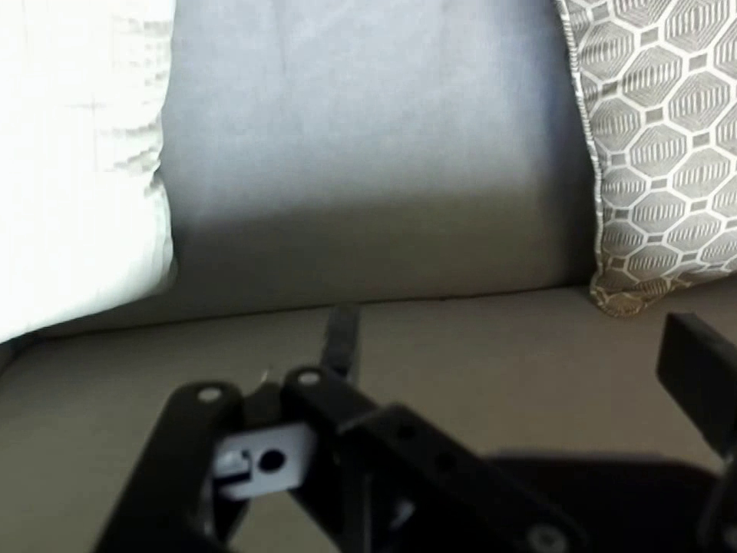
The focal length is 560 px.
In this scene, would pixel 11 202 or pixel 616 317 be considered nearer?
pixel 11 202

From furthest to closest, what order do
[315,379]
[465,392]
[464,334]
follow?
1. [464,334]
2. [465,392]
3. [315,379]

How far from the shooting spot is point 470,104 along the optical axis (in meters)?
0.53

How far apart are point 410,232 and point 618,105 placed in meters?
0.22

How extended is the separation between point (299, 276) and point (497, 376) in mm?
226

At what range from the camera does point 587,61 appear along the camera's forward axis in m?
0.45

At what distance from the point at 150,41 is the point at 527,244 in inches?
15.65

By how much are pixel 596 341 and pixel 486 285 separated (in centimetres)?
13.0

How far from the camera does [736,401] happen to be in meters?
0.12

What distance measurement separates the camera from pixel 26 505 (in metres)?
0.43

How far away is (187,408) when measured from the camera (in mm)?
106

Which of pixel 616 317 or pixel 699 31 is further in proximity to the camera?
pixel 616 317

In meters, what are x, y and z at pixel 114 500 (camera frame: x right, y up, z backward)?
(-0.188, -0.166, -0.427)

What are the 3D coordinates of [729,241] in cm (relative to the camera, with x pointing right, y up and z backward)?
(34.5, 3.3, -52.3)

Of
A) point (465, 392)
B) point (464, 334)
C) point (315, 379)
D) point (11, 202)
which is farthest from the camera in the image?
point (464, 334)

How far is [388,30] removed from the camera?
0.50 metres

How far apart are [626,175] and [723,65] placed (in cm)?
11.2

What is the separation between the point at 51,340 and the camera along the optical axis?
0.58 meters

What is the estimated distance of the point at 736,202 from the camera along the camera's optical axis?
487 millimetres

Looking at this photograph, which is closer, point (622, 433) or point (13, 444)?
point (622, 433)

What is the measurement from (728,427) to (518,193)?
469 millimetres

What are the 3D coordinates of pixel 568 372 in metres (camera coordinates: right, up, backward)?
(0.178, -0.086, -0.493)

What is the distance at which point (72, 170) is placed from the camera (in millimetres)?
416
